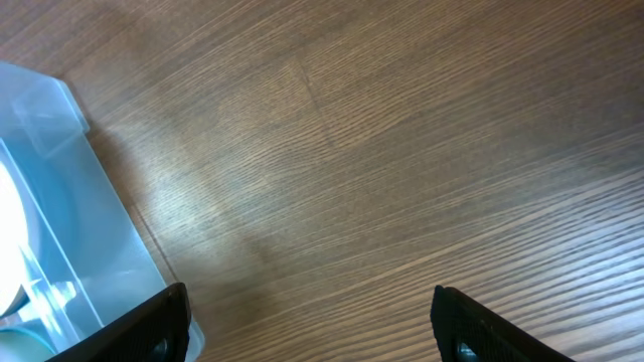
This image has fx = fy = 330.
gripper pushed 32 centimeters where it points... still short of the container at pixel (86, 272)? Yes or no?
no
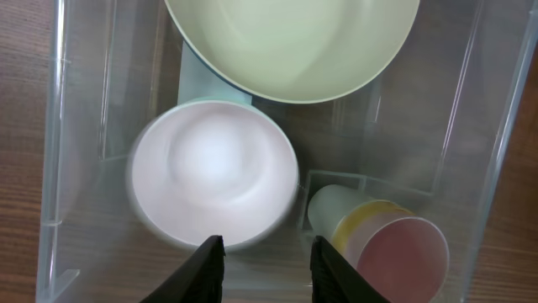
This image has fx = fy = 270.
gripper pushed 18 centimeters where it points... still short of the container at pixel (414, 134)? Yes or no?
yes
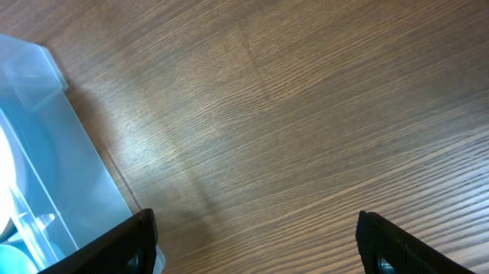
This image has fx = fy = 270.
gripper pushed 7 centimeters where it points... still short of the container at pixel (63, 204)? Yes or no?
yes
